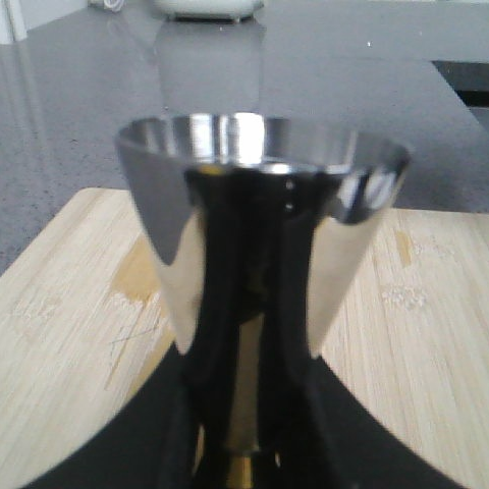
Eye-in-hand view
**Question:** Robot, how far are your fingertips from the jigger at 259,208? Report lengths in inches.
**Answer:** approximately 2.7 inches

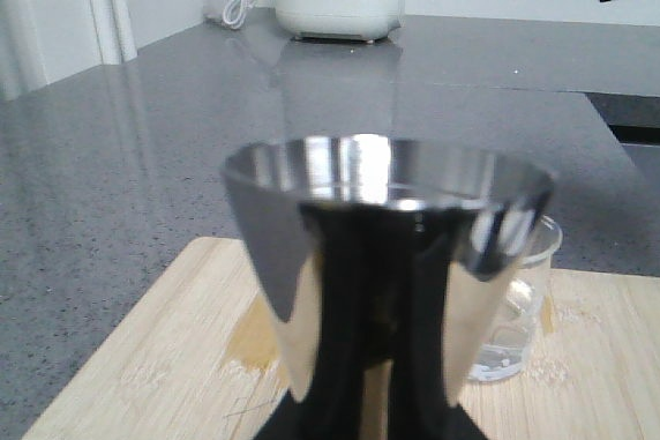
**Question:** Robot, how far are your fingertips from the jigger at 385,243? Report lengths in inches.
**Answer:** approximately 2.6 inches

